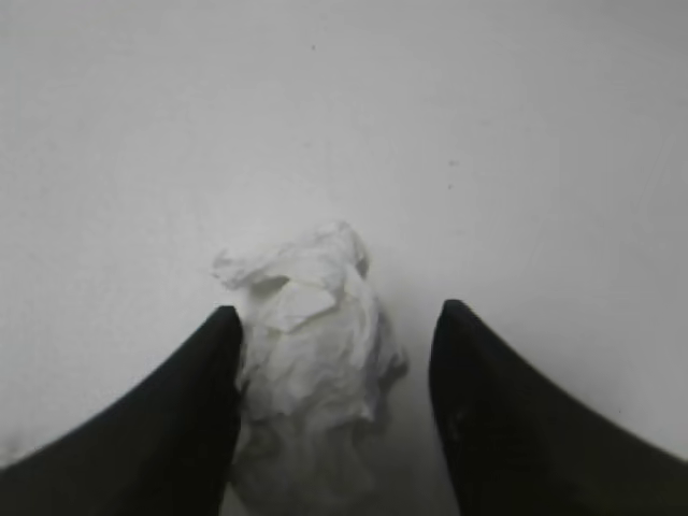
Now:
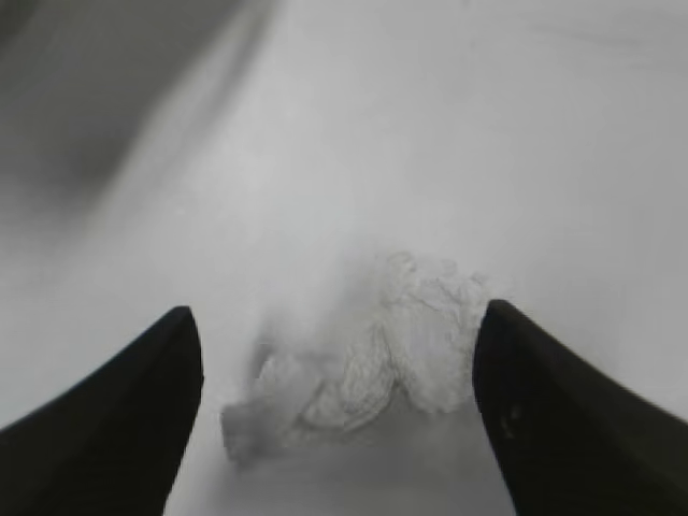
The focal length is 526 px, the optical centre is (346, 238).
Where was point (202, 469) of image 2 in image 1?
out of view
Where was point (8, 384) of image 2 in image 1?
out of view
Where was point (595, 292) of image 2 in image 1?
out of view
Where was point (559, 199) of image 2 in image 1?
out of view
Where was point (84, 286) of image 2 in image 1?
out of view
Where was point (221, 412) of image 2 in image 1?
out of view
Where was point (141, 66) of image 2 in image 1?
out of view
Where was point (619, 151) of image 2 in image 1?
out of view
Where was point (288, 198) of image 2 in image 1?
out of view
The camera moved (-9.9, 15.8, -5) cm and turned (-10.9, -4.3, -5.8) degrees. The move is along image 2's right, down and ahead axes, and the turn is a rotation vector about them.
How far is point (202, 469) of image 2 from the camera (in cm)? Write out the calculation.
Match in image 1: out of view, so can't triangulate
Depth ~ 16.7 cm
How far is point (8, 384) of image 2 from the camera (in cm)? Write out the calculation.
Match in image 1: out of view, so can't triangulate
Depth ~ 16.8 cm
